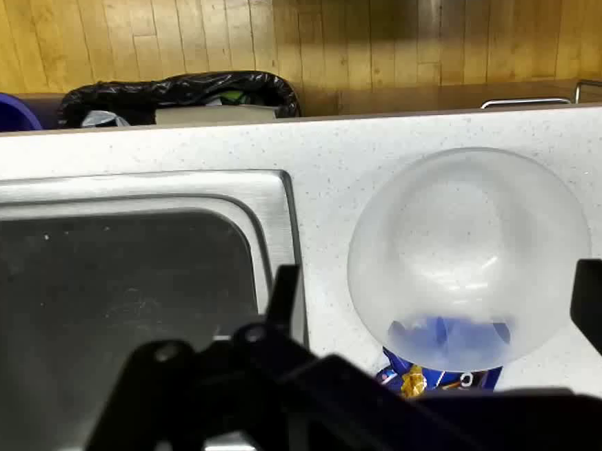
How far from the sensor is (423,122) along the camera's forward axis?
0.46 meters

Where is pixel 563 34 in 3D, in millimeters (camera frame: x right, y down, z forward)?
(644, -472, 1203)

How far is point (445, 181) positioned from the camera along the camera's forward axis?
0.47 metres

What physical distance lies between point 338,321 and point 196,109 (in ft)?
1.51

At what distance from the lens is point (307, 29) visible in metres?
1.23

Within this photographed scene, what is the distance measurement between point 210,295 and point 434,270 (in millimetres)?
233

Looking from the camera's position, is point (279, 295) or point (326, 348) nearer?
point (279, 295)

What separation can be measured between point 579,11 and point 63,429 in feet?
4.44

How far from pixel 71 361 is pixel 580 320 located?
613 millimetres

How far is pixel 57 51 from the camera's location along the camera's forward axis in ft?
4.22

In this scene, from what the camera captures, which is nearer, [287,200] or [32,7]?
[287,200]

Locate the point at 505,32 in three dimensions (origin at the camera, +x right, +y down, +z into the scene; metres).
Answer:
(0.498, -0.473, 1.205)

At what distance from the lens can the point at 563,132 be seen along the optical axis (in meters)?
0.46

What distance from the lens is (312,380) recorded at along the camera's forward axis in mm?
92

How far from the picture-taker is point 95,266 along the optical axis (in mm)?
562

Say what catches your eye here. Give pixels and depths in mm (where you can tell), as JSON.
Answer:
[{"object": "open black bag", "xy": [131, 91], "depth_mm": 822}, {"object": "clear bowl", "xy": [470, 244]}]

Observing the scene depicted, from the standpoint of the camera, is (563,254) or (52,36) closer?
(563,254)

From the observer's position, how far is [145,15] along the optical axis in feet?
4.07
